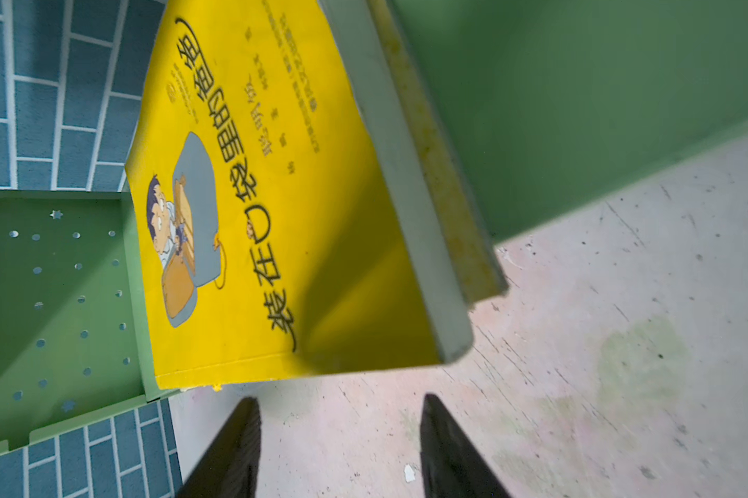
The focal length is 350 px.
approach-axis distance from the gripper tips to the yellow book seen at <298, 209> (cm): 3
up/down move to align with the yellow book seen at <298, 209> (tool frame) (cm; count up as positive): 4
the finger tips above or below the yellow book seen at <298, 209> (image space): below
